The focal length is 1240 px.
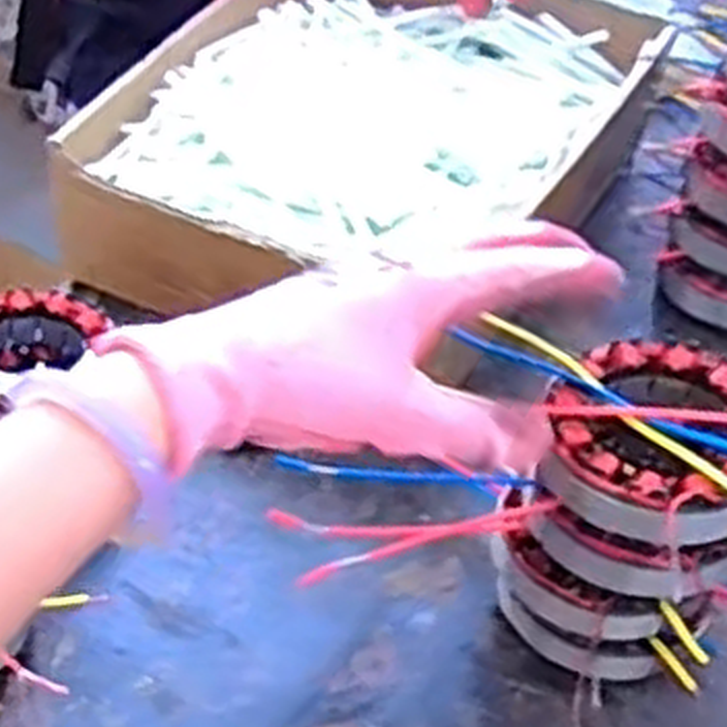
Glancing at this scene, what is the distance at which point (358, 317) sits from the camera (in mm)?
408

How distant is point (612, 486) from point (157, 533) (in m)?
0.221

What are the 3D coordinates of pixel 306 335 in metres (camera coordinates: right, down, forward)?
(-0.019, -0.009, 0.400)

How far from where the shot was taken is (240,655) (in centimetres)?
53.2

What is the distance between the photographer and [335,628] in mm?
546

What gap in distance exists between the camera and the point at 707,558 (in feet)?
1.565

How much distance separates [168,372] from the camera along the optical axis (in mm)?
382

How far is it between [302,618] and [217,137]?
27.5 centimetres

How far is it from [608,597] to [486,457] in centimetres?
10.9

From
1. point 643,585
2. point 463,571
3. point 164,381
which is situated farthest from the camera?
point 463,571

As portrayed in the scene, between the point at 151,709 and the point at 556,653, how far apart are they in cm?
17.4

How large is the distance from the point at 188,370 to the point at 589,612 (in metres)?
0.211

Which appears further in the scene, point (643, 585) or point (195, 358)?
point (643, 585)

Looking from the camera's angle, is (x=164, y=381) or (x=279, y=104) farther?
(x=279, y=104)

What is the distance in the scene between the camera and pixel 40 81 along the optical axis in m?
1.169

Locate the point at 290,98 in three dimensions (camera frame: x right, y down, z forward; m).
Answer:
(-0.043, -0.147, 0.716)

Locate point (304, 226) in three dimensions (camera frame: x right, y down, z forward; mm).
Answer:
(-31, -68, 638)

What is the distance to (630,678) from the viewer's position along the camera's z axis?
20.71 inches

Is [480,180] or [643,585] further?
[480,180]

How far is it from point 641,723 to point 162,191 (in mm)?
355

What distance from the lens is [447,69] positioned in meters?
0.764

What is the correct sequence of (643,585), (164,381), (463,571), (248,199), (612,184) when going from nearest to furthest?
(164,381)
(643,585)
(463,571)
(248,199)
(612,184)

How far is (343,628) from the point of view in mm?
546
